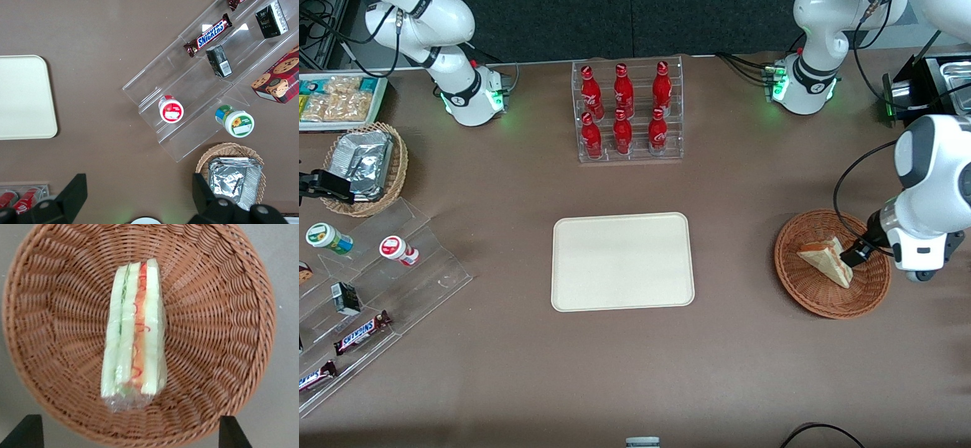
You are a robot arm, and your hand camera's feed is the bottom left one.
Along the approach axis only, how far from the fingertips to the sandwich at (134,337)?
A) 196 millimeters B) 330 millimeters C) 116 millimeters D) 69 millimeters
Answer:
C)
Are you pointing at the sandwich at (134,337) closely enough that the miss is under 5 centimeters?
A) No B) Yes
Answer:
B)
